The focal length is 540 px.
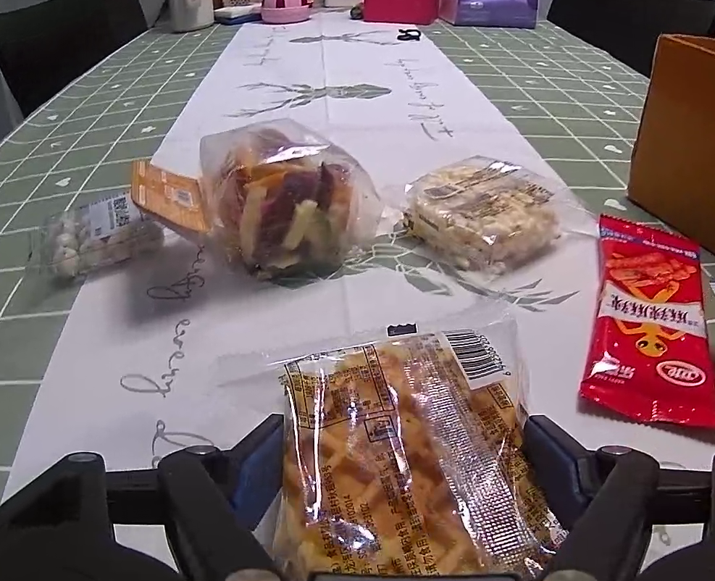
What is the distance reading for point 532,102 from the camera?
49.3 cm

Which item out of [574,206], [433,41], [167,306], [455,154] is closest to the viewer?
[167,306]

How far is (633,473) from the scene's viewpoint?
8.5 centimetres

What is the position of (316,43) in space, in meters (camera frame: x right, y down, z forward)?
(-0.065, -0.349, 0.711)

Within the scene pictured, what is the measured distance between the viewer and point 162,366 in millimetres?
221

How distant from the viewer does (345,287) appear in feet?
0.85

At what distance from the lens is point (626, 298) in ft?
0.76

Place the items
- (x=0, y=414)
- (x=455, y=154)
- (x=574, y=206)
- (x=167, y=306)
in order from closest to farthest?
(x=0, y=414)
(x=167, y=306)
(x=574, y=206)
(x=455, y=154)

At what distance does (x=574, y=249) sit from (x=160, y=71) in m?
0.59

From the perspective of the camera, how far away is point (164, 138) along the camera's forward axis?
43.4 cm

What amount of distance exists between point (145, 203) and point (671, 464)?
0.24 m

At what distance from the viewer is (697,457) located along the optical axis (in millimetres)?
169

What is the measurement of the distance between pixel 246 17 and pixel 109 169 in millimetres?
639

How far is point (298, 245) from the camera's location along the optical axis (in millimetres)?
257

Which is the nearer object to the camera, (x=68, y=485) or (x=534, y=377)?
(x=68, y=485)

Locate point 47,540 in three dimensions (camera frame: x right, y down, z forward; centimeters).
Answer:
(-4.6, 3.6, 6.3)

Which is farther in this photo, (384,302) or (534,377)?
(384,302)

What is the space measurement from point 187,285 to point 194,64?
50.1 centimetres

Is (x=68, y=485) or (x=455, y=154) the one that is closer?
(x=68, y=485)

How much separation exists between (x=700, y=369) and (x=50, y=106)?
69.0 cm

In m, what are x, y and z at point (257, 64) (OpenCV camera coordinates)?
(-0.128, -0.276, 0.619)

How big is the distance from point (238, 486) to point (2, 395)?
0.561 feet

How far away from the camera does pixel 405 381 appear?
0.15m
